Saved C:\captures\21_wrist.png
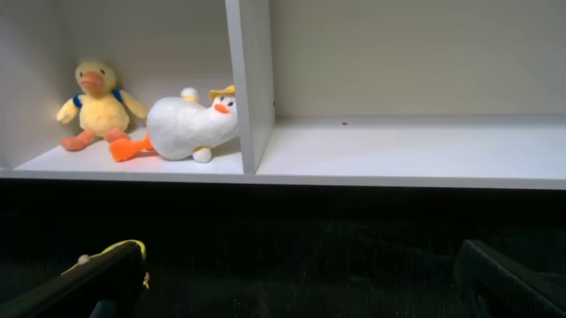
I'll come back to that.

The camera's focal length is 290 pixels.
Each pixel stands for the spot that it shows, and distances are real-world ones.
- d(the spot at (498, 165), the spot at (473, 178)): 1.9 inches
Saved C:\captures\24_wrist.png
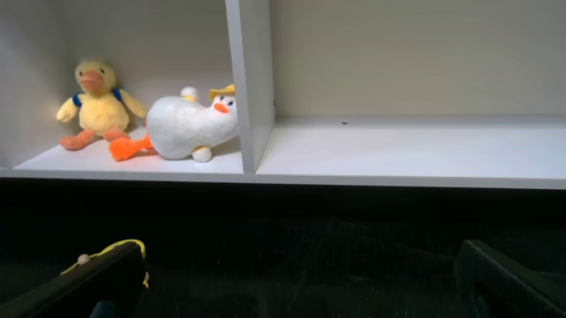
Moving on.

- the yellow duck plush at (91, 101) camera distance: 16.2 inches
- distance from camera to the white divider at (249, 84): 11.6 inches
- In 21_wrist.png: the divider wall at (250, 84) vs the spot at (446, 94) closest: The divider wall at (250, 84)
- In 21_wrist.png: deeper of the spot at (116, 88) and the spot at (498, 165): The spot at (116, 88)
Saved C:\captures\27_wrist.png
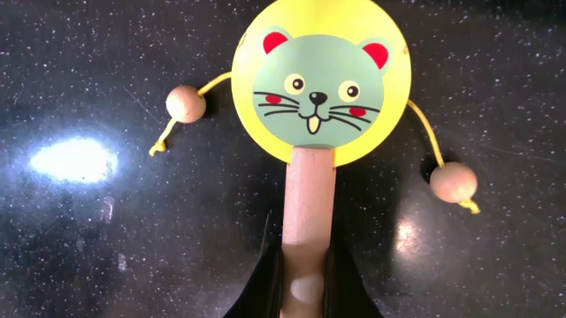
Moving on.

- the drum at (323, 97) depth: 3.0 inches
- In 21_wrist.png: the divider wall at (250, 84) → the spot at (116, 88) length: 11.2 inches
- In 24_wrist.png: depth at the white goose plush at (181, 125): 13.0 inches
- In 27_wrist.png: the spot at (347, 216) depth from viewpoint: 3.8 inches
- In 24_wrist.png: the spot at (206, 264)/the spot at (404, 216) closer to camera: The spot at (206, 264)
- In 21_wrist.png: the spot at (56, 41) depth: 16.5 inches
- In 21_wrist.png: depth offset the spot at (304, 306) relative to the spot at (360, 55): -6.6 inches
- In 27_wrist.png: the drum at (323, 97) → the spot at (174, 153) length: 2.2 inches
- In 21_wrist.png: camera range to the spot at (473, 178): 11.8 inches
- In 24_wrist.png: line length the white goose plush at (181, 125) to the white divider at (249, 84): 3.8 inches
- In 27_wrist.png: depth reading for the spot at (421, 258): 3.8 inches
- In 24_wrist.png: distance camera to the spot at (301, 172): 12.6 inches
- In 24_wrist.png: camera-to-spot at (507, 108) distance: 18.3 inches
